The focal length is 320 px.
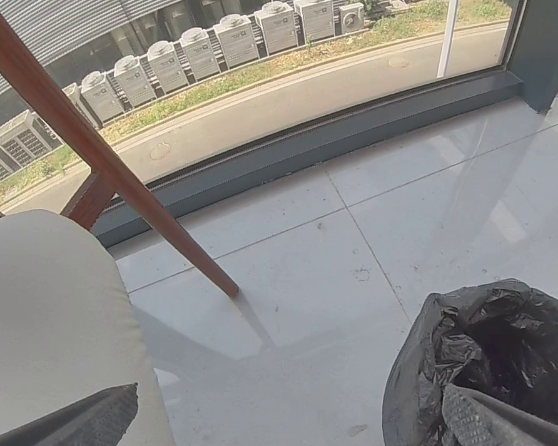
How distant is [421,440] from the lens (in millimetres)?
248

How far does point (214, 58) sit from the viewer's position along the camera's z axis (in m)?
0.583

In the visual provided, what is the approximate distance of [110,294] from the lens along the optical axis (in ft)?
0.604

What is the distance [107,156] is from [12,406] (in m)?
0.222

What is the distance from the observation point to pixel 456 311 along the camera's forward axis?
299mm

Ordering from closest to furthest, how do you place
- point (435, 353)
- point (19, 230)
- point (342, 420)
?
point (19, 230) < point (435, 353) < point (342, 420)

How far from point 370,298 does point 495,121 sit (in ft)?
2.001

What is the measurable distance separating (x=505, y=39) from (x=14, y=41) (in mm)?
1063

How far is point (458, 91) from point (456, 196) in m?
0.319

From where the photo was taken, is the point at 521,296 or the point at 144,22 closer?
the point at 521,296

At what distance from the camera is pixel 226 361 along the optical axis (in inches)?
21.85

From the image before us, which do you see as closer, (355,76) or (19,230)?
(19,230)

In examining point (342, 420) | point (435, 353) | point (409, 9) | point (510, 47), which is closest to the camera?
point (435, 353)

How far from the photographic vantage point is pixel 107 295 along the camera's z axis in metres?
0.182

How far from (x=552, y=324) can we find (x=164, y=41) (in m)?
0.721

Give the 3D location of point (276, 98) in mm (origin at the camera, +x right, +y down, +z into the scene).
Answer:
(-6, -275, 694)

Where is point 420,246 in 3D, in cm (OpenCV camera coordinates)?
(27.8, 4.5, 61.0)

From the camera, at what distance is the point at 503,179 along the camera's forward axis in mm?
655

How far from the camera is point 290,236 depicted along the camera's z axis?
67.3 cm

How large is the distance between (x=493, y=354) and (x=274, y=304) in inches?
14.87

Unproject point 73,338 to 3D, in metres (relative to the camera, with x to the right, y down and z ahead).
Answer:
(-0.115, 0.064, 0.158)

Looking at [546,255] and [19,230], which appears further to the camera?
[546,255]

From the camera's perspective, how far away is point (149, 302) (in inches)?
25.32
